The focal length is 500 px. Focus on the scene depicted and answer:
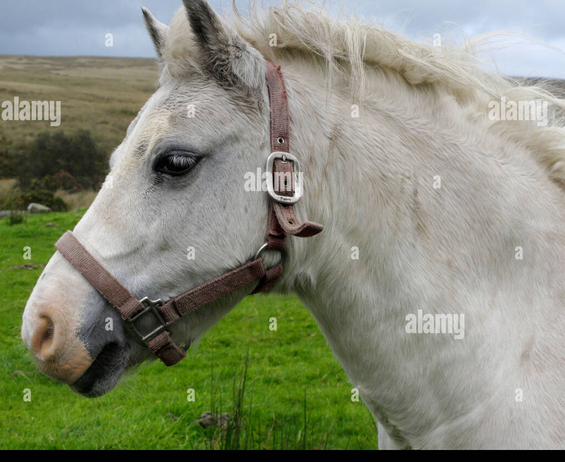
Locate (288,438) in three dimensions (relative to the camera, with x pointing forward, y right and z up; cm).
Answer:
(487, 6, -199)

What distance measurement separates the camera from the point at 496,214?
2.28 meters

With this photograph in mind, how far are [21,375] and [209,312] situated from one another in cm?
585

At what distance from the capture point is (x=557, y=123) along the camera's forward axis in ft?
8.59

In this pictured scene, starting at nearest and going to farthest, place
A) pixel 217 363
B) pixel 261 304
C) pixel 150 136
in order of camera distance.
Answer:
1. pixel 150 136
2. pixel 217 363
3. pixel 261 304

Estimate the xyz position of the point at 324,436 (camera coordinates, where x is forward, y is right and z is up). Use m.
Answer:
(5.28, 0.44, -2.13)

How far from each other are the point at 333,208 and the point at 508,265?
0.84 metres

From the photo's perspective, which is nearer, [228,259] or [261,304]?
[228,259]

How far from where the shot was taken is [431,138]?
2.30m

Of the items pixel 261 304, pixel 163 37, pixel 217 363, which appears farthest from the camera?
pixel 261 304

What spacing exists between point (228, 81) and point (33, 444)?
4.74m

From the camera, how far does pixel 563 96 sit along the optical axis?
2801 mm

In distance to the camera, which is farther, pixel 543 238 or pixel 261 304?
pixel 261 304

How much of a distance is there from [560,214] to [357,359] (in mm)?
1175

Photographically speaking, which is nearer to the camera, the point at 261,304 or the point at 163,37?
the point at 163,37

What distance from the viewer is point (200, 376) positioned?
7.27 metres

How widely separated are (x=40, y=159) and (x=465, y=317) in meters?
30.8

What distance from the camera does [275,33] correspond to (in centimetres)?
236

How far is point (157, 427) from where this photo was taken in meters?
5.41

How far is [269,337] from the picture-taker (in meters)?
9.04

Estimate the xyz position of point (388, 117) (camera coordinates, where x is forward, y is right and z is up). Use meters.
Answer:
(2.30, 0.50, 0.53)

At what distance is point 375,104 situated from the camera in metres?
2.32

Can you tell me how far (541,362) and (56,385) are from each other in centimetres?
637
